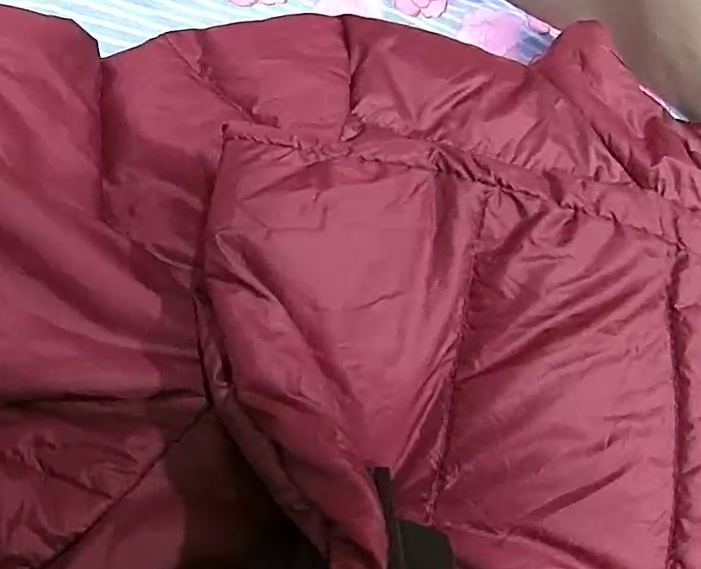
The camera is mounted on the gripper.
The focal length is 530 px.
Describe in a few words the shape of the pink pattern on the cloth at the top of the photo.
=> Flower-shaped
Say the depth of the dark red quilted puffer jacket @ x=568, y=351. (in cm) Format: JSON
=> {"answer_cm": 14.4}
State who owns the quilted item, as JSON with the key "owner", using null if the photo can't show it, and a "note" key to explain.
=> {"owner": null, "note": "The photo does not show who owns the quilted item."}
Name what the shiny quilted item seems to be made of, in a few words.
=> Smooth, padded synthetic fabric
Depth estimate for the spot at pixel x=228, y=476, please. (in cm) Format: JSON
=> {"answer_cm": 11.3}
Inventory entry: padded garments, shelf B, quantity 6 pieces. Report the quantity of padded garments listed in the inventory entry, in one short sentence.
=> The entry lists 6 pieces.
Estimate how far from the lens the spot at pixel x=502, y=98 is. (in cm) Format: JSON
=> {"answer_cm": 19.0}
